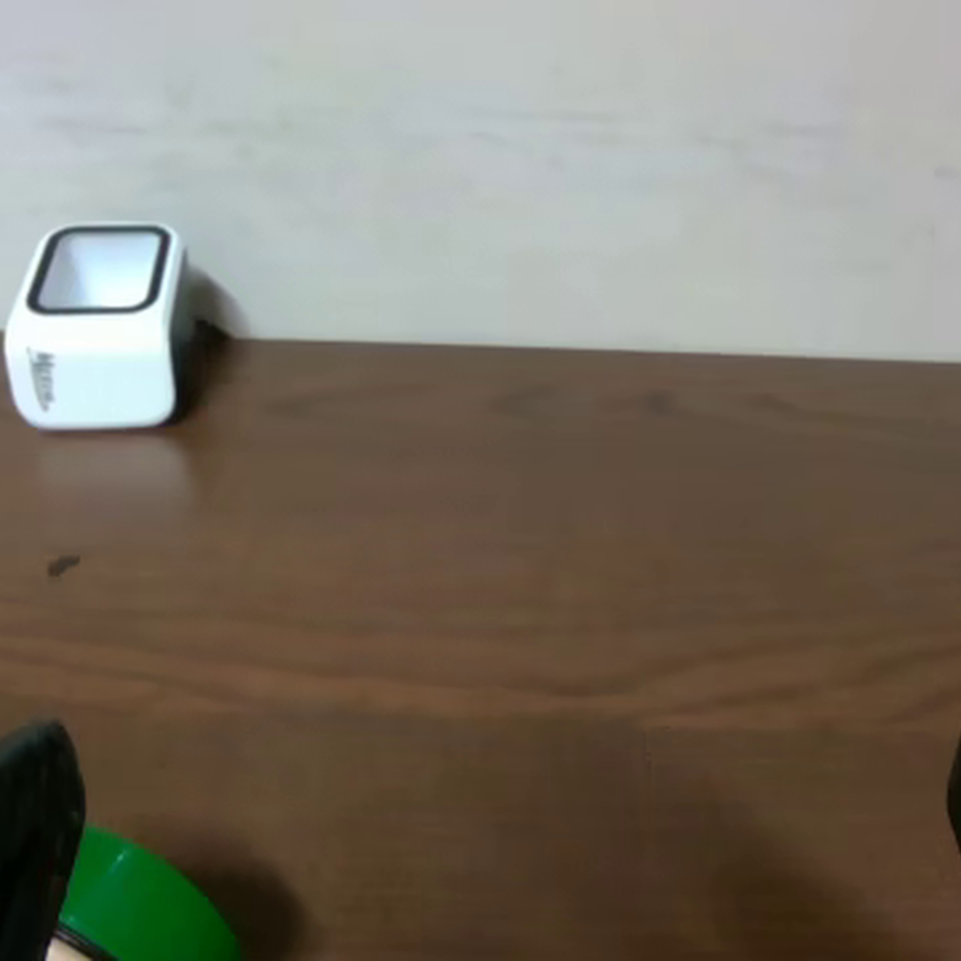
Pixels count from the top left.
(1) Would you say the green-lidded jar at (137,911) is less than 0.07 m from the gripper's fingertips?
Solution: No
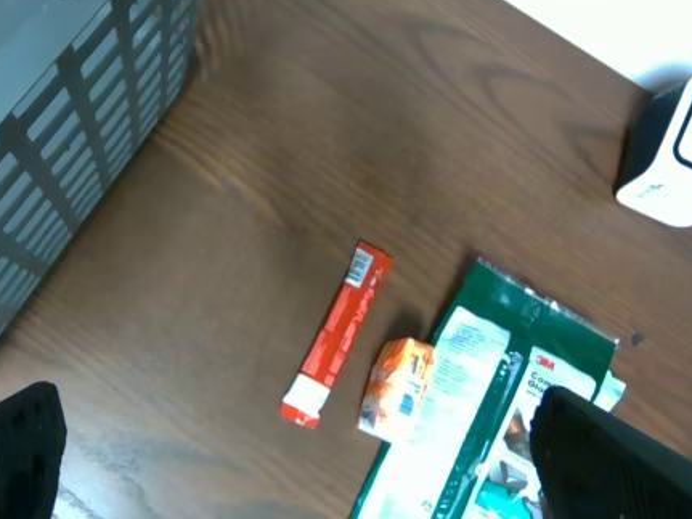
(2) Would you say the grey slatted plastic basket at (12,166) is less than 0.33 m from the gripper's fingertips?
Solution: Yes
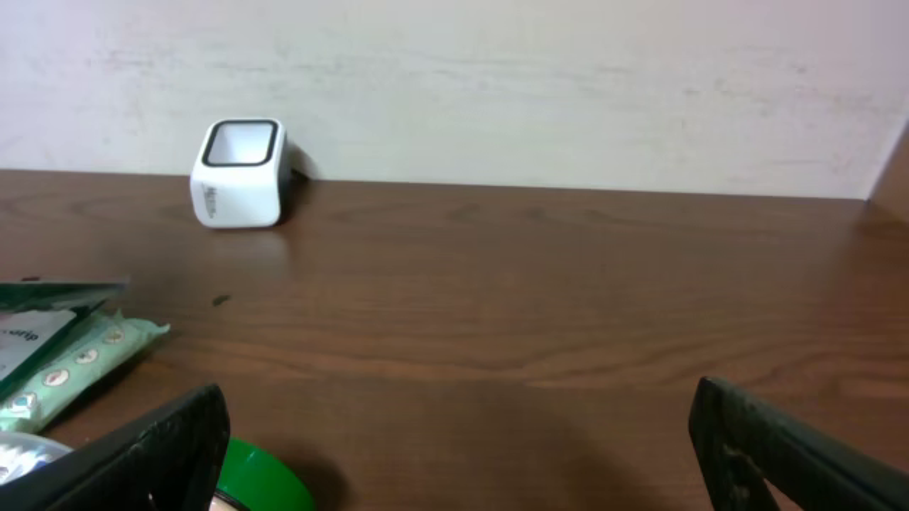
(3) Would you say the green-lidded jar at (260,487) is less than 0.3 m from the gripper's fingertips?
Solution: Yes
